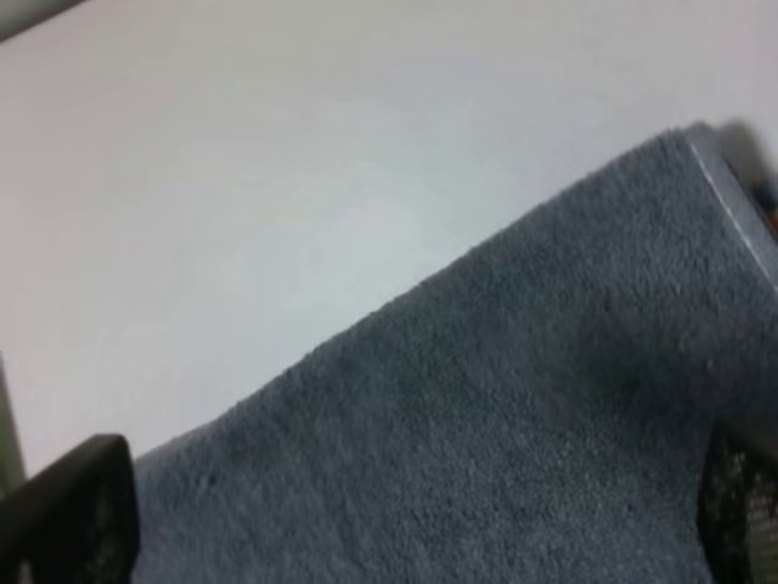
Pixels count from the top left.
Fingertips to the cloth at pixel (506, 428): how far in cm?
Around 8.9 centimeters.

